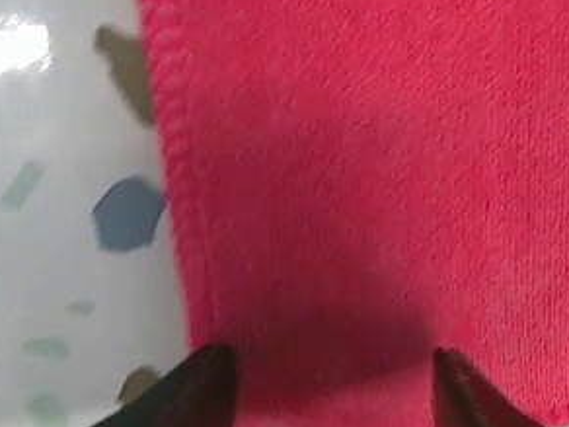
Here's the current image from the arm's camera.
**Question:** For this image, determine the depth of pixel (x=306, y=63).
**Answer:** 0.13 m

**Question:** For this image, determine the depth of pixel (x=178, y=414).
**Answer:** 0.11 m

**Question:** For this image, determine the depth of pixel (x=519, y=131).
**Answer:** 0.14 m

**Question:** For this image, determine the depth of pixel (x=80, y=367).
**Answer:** 0.16 m

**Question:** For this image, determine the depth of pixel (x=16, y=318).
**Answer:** 0.15 m

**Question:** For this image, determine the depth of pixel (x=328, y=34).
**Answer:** 0.12 m

